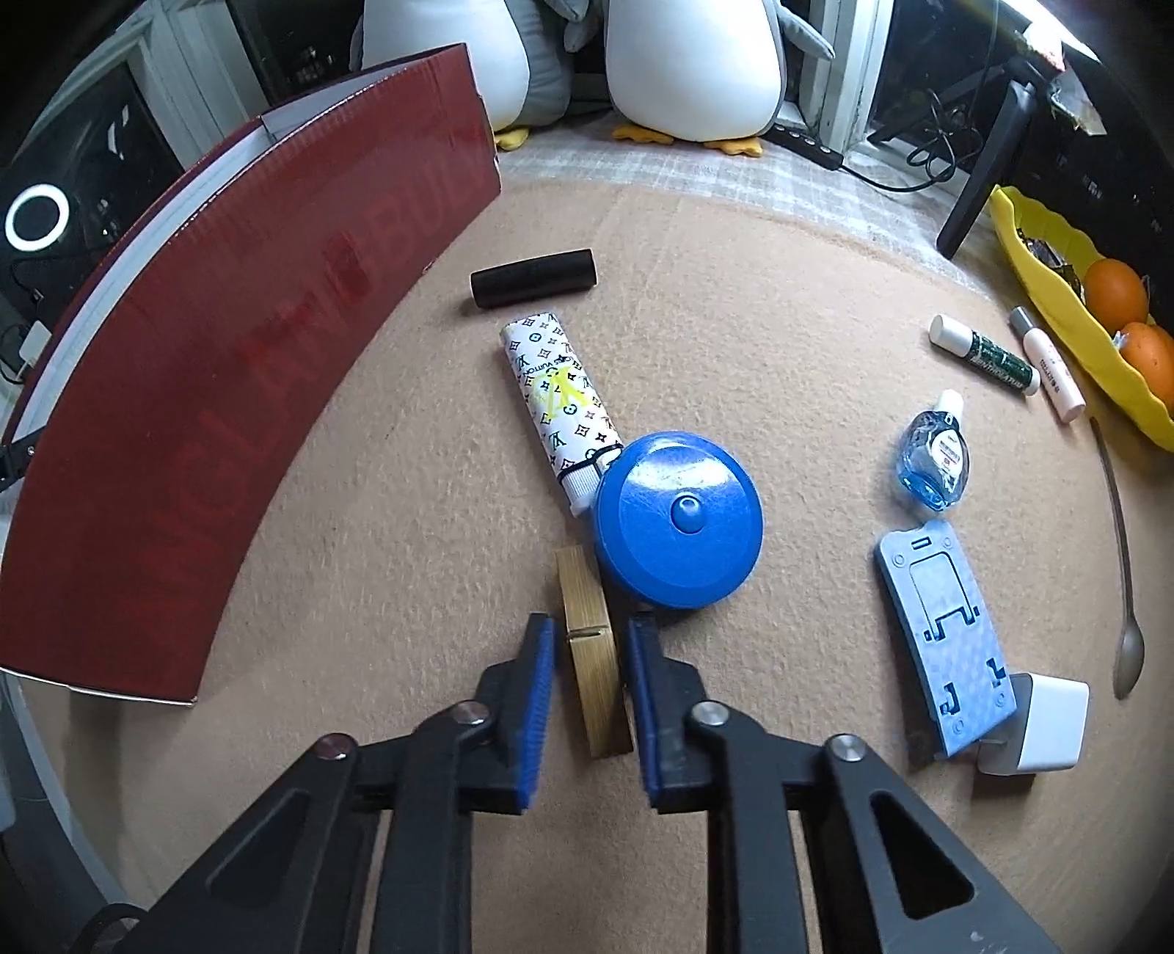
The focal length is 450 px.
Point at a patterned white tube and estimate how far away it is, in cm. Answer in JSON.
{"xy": [560, 399], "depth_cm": 14.6}
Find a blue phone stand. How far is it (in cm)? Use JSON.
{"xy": [946, 638], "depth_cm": 10.7}
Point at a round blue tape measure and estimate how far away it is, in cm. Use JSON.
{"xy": [679, 520], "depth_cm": 12.0}
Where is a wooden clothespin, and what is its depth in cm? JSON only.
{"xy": [591, 660], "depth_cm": 11.6}
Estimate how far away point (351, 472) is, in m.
0.155
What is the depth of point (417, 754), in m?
0.065
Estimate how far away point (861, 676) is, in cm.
11.6
